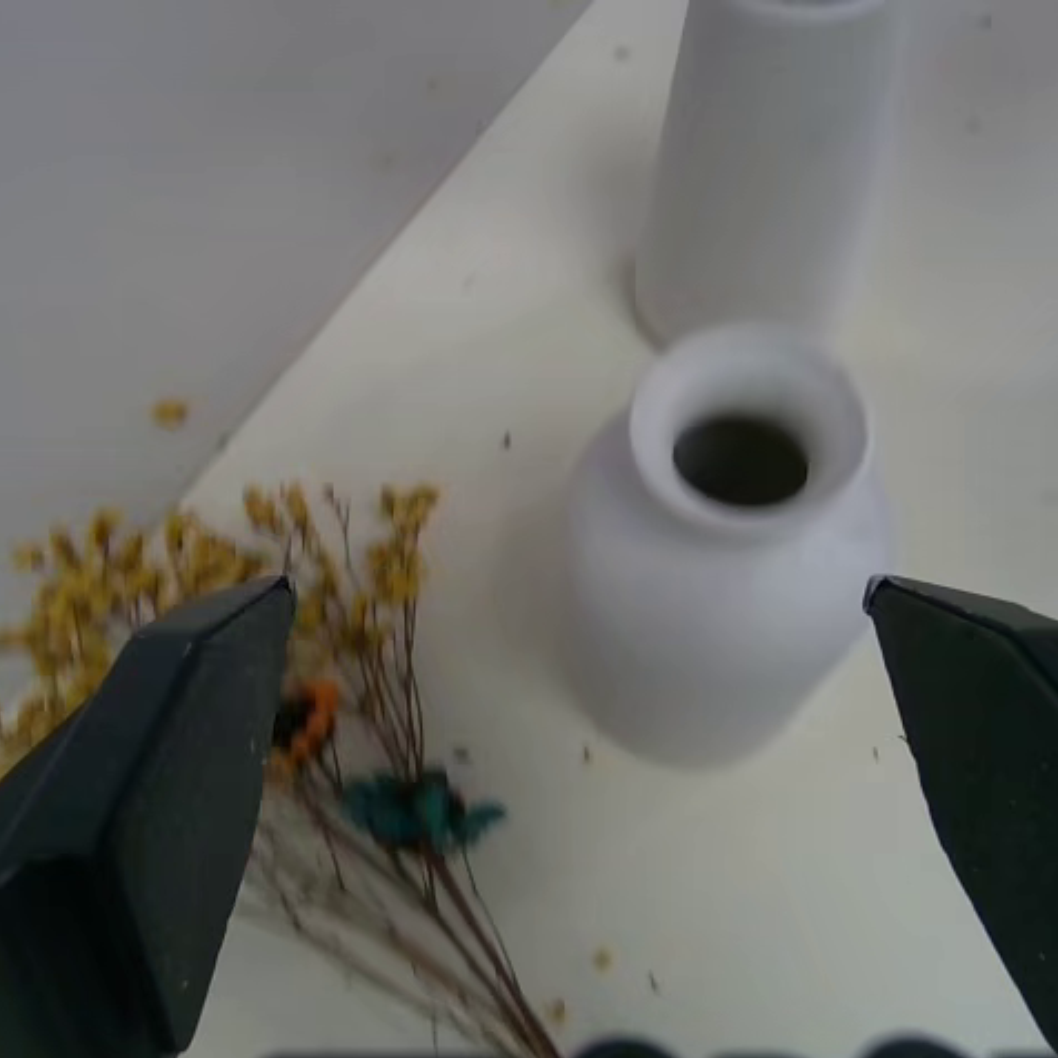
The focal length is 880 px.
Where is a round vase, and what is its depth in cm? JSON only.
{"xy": [727, 505], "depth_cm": 18.3}
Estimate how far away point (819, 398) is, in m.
0.171
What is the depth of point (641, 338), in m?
0.339
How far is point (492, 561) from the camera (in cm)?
30.3
